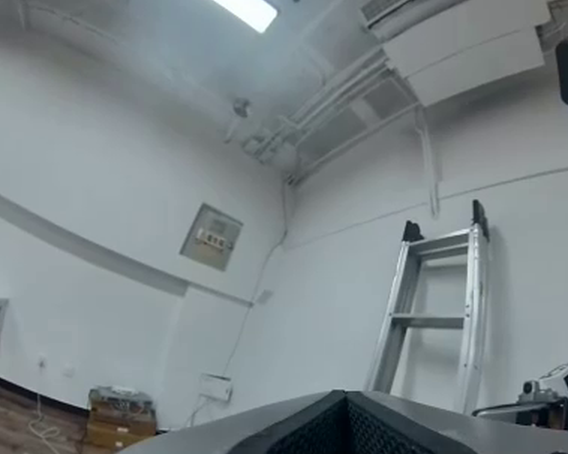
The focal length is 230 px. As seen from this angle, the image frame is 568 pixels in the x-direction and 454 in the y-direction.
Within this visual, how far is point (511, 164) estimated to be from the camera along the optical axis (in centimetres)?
89.5

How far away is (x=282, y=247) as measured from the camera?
2679 millimetres

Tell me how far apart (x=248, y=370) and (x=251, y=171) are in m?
2.247

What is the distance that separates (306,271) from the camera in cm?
200.4

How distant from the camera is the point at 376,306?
1181 millimetres

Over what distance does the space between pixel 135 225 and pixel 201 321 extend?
43.47 inches

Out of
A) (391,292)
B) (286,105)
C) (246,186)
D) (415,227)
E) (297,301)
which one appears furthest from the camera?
(246,186)

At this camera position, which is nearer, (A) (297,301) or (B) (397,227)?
(B) (397,227)

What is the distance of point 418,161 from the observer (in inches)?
60.99

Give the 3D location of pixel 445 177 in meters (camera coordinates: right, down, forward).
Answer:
(1.015, -0.376, 1.255)

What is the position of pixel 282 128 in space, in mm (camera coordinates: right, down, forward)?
(-42, -1054, 2457)

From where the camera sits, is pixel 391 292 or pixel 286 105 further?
pixel 286 105

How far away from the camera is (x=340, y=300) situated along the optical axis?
57.37 inches

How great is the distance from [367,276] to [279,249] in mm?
1464

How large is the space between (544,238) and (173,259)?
2716 mm

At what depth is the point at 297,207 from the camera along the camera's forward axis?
9.608 feet

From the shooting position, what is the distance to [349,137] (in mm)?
2366
